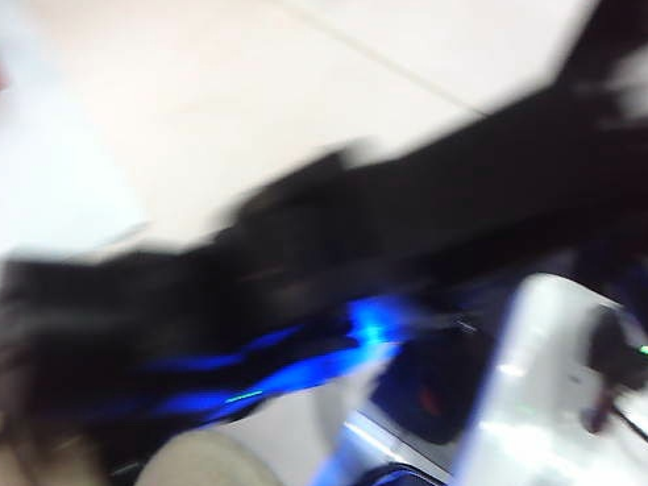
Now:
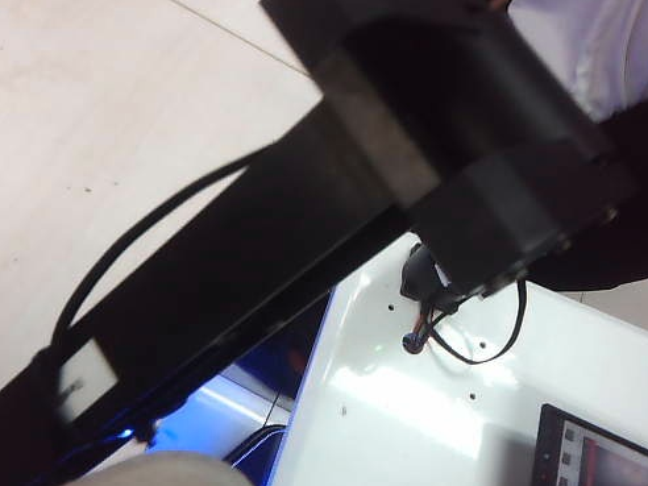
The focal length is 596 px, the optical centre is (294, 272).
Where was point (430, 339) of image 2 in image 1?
[610, 416]
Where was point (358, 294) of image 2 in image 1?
[531, 358]
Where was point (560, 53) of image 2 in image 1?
out of view
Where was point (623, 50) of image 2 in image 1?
out of view
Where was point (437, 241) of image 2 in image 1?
moved
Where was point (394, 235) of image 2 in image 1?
moved
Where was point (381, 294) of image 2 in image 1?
[557, 359]
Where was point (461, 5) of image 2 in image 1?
moved
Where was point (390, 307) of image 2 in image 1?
[568, 375]
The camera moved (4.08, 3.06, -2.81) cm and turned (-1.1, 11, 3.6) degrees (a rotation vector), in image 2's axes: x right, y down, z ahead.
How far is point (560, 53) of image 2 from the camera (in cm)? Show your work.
In image 1: out of view, so can't triangulate
Estimated depth: about 90.2 cm
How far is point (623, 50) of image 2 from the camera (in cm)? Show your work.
In image 1: out of view, so can't triangulate
Estimated depth: about 85.8 cm
